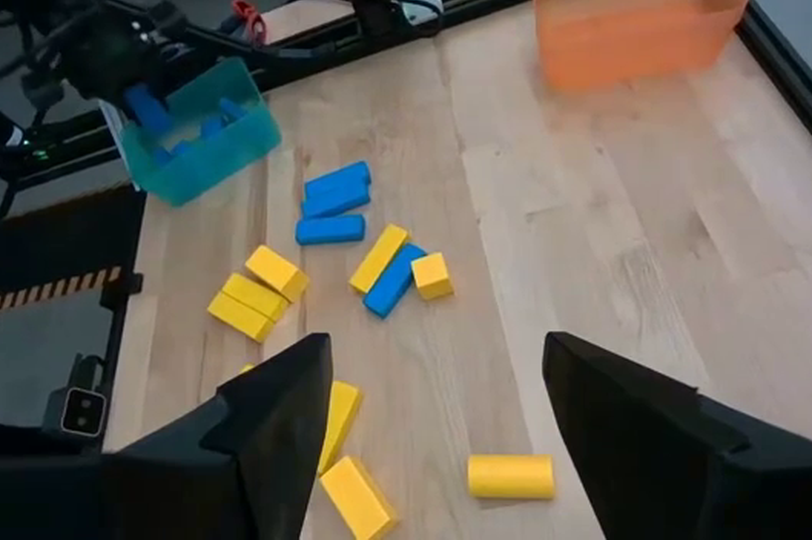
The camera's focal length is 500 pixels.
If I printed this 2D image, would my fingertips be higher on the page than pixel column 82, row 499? yes
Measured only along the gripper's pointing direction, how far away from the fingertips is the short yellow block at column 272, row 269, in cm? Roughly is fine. 38
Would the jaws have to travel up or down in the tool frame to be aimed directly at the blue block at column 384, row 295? down
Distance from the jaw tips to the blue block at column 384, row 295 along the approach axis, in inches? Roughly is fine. 13
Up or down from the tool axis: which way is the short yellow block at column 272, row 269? down
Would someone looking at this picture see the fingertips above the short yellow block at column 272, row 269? no
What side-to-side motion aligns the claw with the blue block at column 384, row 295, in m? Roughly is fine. 0.02 to the left
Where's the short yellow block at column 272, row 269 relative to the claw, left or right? left
